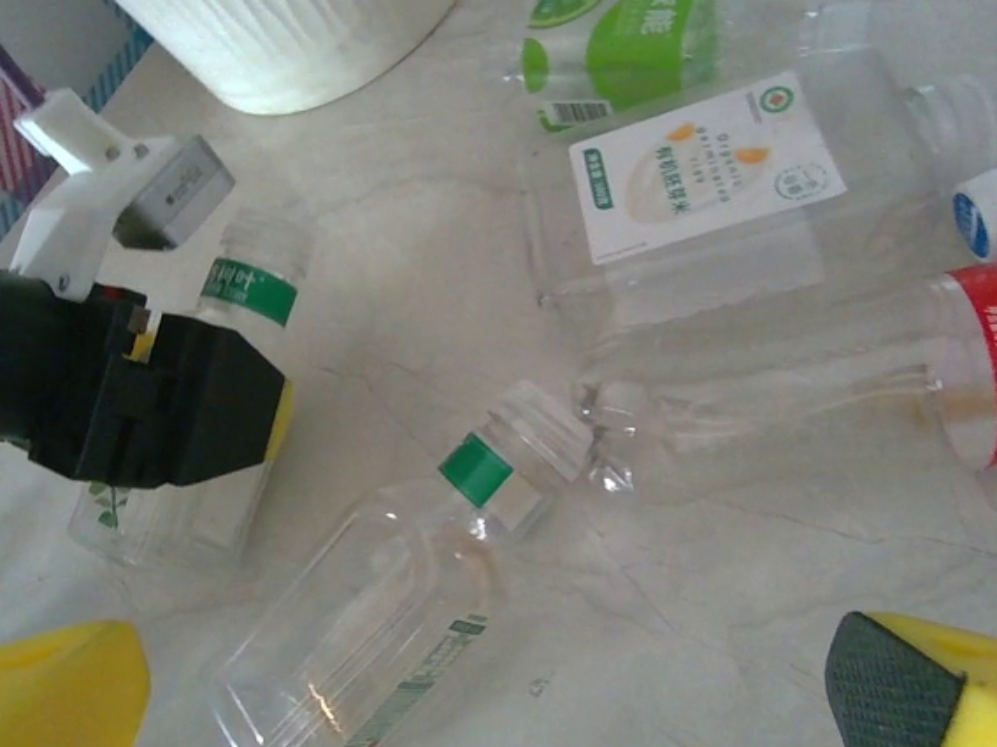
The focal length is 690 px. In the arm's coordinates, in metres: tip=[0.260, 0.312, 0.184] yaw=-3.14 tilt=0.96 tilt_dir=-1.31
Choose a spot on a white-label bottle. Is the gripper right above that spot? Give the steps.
White-label bottle: pixel (713, 190)
Where the gripper would land: (656, 698)
Error right in the image ~ 0.047 m
Error up in the image ~ 0.165 m
Image right, in the arm's axes = (cos(yaw), sin(yaw)) = (cos(-3.14), sin(-3.14)) = (-1.000, -0.002)
Image up, in the arm's axes = (-sin(yaw), cos(yaw)) = (0.002, -1.000)
Move = error right * image right + error up * image up = 0.047 * (-1.000, -0.002) + 0.165 * (0.002, -1.000) = (-0.047, -0.165) m
Goal = tip + move = (0.260, 0.312) + (-0.047, -0.165) = (0.213, 0.147) m
Distance to move = sqrt((-0.047)**2 + (-0.165)**2) = 0.172 m
Lined up (within 0.02 m)? 0.172 >= 0.02, so no
